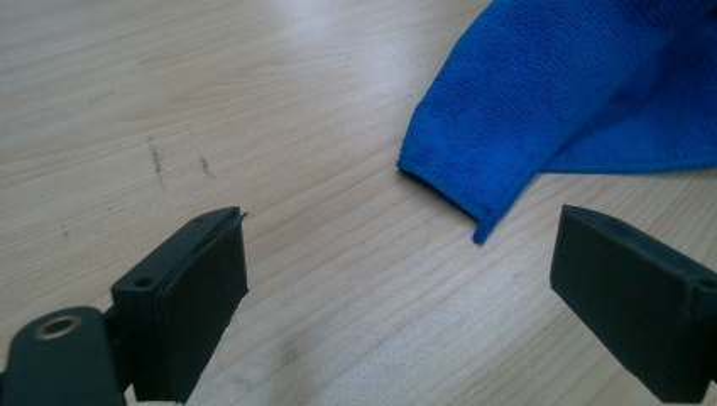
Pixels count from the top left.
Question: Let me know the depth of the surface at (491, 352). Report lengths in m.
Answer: 0.121 m.

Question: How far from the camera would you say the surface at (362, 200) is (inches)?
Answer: 6.4 in.

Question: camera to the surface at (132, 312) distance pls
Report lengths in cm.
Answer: 6.2 cm.

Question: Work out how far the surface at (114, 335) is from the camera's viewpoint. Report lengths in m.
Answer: 0.063 m.

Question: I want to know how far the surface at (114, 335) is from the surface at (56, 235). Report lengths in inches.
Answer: 5.1 in.

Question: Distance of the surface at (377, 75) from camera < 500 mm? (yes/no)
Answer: Yes.

